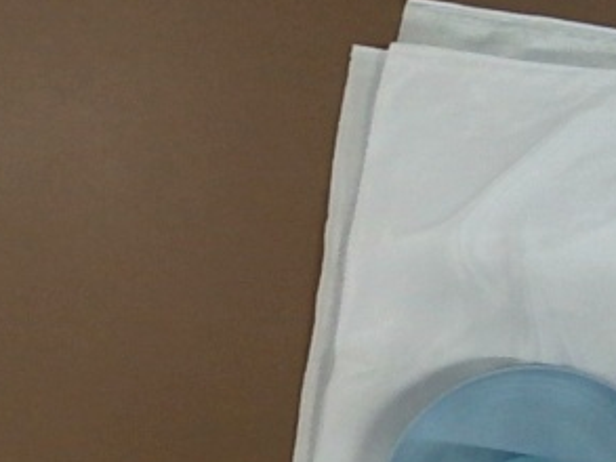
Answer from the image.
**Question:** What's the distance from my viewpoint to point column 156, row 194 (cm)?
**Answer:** 55.4 cm from the camera.

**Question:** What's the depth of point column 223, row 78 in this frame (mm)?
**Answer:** About 554 mm from the camera.

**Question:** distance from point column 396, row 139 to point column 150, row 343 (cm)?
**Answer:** They're about 21.6 cm apart.

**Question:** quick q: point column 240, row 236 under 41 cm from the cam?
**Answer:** No.

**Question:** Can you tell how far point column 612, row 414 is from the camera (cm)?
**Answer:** It's roughly 56.7 cm from the lens.

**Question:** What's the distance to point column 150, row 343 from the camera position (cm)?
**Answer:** About 55.6 cm.

